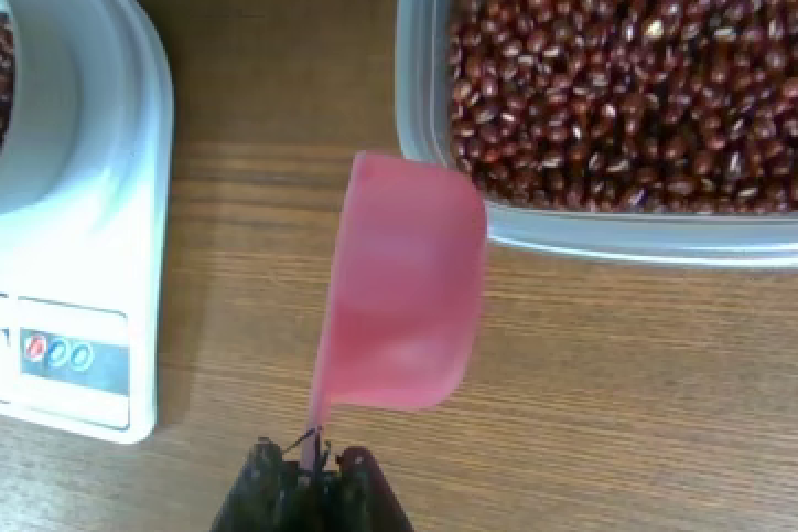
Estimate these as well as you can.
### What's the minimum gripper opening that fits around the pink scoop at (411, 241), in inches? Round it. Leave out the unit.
1

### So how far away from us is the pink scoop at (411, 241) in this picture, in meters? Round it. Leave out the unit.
0.12

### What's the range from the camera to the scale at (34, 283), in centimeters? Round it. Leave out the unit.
34

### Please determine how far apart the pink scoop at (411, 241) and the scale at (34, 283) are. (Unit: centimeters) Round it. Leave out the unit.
27

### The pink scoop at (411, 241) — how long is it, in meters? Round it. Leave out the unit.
0.04

